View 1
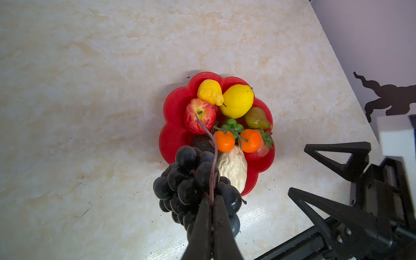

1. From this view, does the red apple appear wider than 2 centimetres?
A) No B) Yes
B)
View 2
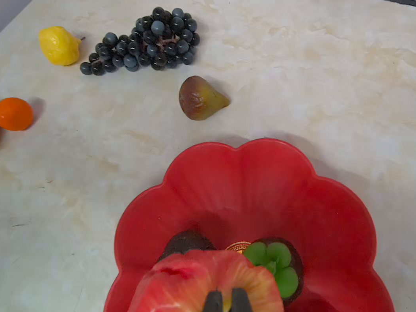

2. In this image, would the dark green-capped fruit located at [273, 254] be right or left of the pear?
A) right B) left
A)
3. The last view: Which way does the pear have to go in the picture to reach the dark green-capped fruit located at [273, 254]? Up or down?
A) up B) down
B)
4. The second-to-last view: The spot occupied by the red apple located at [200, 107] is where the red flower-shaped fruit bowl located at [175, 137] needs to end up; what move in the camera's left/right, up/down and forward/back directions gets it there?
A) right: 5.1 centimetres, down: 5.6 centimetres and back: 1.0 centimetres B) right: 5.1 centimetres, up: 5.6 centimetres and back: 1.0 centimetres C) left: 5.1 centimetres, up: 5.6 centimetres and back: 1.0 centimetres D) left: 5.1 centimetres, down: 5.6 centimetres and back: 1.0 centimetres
B)
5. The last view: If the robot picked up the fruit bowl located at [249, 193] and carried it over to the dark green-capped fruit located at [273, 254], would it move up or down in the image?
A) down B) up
A)
